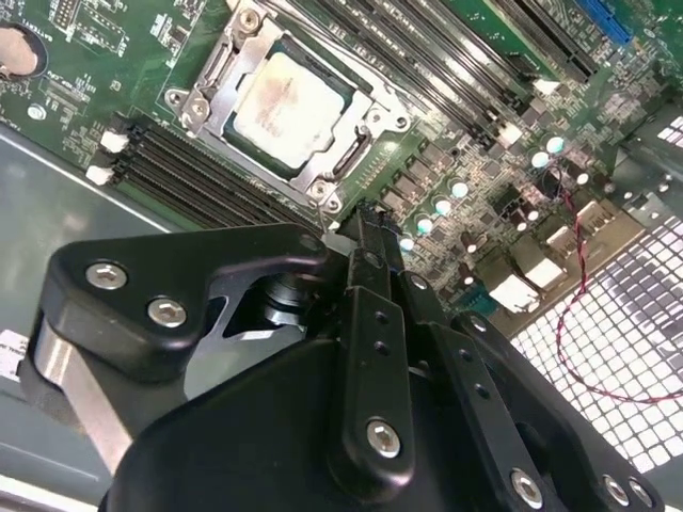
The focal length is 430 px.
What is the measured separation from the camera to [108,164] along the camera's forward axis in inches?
8.01

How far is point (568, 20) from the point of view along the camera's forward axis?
0.18 m

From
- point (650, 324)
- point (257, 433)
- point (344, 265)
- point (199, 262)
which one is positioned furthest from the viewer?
point (650, 324)

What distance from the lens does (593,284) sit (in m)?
0.21

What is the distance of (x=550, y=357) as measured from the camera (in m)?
0.20

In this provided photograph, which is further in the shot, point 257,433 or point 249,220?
point 249,220

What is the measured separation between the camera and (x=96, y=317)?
0.06 metres

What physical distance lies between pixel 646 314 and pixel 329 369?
16.3 centimetres

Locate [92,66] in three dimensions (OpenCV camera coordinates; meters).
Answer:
(-0.114, -0.087, 0.194)

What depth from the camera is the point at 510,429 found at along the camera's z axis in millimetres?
75

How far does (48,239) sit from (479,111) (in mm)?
242

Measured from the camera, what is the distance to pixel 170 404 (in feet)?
0.22

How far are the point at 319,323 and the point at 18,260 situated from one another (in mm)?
237

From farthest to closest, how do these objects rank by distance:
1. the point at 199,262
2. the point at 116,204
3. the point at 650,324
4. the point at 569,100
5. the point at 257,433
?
the point at 116,204 > the point at 569,100 > the point at 650,324 > the point at 199,262 > the point at 257,433

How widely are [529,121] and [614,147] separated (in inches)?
2.36

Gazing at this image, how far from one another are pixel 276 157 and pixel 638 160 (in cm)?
17.8

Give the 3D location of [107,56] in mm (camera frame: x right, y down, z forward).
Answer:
(-106, -91, 191)

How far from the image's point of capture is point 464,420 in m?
0.07

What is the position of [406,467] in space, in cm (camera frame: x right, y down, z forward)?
(1.0, 3.1, 6.0)

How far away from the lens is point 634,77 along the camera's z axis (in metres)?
0.19

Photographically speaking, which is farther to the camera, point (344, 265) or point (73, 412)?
point (344, 265)

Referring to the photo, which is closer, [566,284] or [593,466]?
[593,466]

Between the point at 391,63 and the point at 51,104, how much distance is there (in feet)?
0.54
